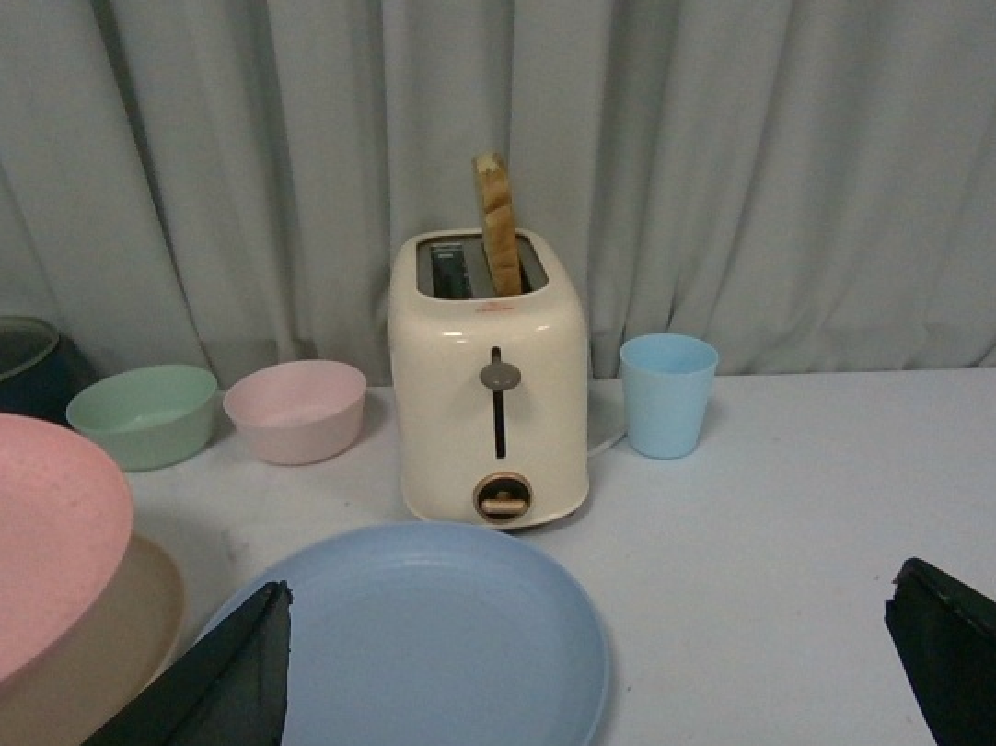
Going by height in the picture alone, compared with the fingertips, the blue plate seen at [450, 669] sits lower.
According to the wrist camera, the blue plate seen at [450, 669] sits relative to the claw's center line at 256 mm down.
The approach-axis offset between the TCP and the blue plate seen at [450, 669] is 210 mm.
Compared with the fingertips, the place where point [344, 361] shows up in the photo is higher.
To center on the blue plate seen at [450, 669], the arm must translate left.
